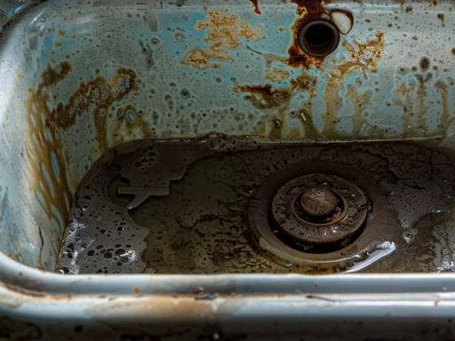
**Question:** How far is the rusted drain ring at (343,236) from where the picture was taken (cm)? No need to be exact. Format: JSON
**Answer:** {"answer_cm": 75}

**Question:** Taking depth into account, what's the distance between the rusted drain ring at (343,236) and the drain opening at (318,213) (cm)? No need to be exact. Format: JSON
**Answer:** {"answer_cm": 3}

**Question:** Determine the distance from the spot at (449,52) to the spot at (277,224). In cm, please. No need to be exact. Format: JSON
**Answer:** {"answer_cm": 19}

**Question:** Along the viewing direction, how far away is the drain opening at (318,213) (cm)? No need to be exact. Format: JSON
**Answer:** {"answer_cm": 75}

